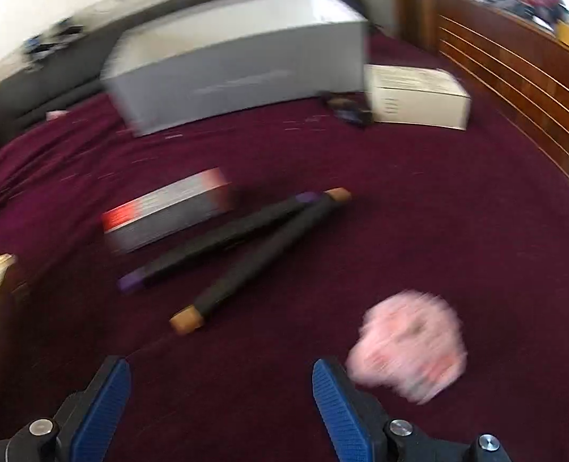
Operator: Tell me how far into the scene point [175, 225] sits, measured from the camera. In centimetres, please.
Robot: 25.3
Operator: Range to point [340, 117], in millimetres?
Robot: 351
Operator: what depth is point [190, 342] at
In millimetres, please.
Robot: 193
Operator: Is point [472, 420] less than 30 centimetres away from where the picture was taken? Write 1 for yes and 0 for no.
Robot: 1
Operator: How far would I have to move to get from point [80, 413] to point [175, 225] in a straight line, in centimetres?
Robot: 20.0
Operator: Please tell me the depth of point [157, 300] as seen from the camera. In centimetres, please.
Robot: 21.6
